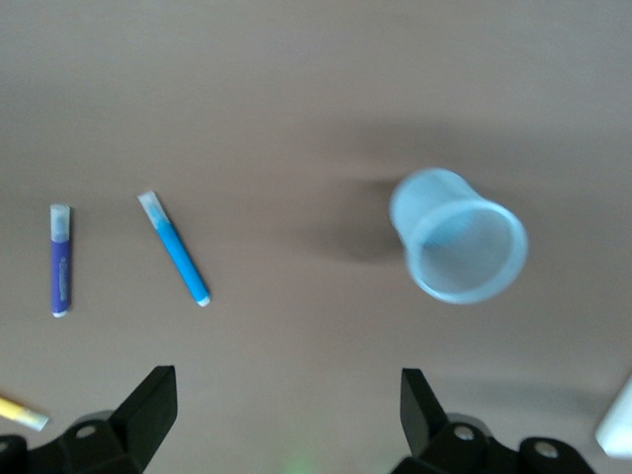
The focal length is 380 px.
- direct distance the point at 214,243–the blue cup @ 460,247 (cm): 24.7
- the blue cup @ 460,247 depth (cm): 37.5
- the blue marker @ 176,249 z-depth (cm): 38.7
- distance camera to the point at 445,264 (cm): 36.3
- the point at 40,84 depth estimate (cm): 32.4
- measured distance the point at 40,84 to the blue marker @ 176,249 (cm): 18.2
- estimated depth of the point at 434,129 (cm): 35.0
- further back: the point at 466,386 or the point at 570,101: point at 466,386
